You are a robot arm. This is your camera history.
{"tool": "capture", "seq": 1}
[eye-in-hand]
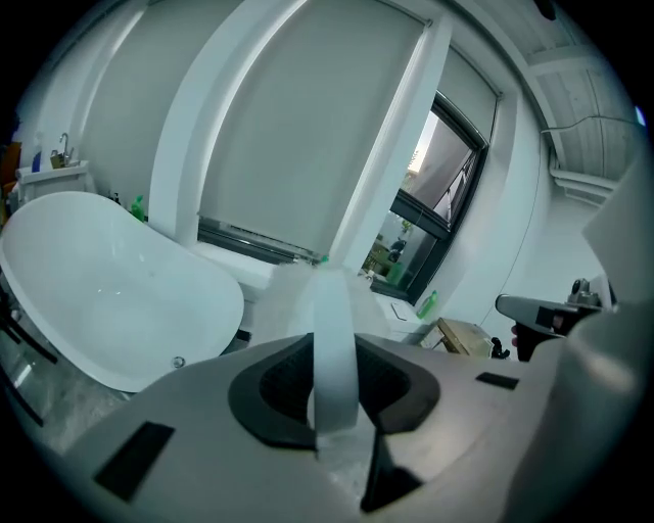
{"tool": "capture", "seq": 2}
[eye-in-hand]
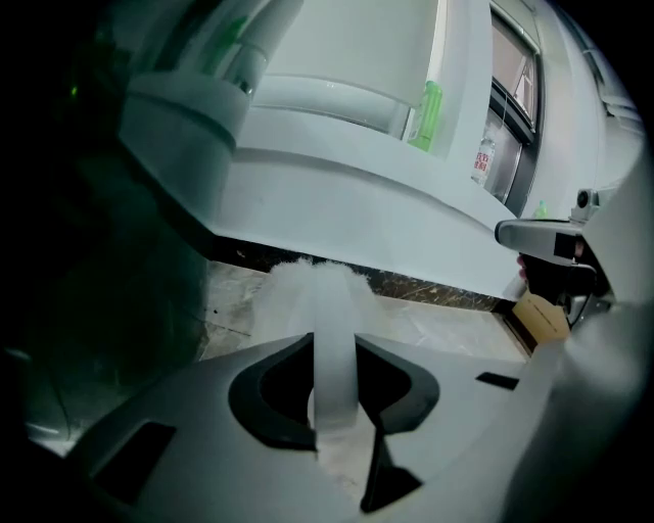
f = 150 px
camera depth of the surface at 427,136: 26.6 centimeters
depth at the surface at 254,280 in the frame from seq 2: 40.8 centimeters
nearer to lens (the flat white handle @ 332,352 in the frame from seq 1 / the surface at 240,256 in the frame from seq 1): the flat white handle @ 332,352 in the frame from seq 1
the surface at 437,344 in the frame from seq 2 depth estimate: 34.7 centimeters
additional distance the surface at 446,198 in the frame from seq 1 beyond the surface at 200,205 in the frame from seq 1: 40.7 centimeters
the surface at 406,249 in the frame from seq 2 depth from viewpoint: 41.1 centimeters
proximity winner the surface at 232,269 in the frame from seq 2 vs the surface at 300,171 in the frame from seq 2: the surface at 300,171 in the frame from seq 2
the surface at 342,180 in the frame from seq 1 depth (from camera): 71.0 centimeters
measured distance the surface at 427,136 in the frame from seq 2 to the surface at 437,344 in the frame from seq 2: 54.1 centimeters
